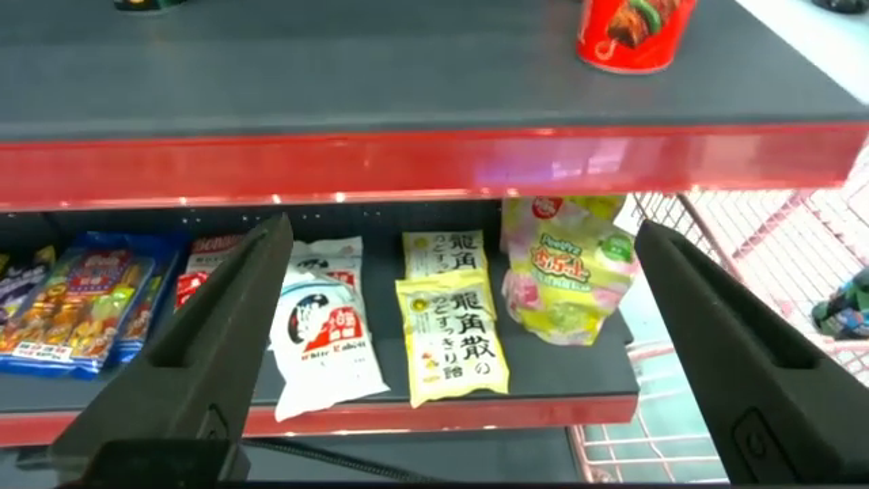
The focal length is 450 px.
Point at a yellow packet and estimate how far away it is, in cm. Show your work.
Position in the image: (456, 361)
Edge pixels: (405, 343), (494, 330)
Size in the image = √((494 - 405)² + (343 - 330)²) = 90 px
Real size ≈ 11.6 cm
Distance from the camera = focal length × real size / size in the image = 450 × 11.6 / 90 = 58.0 cm
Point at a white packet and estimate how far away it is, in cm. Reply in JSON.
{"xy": [321, 337], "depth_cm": 54.4}
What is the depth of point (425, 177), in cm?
26.1
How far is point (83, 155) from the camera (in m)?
0.250
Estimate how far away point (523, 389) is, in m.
0.554
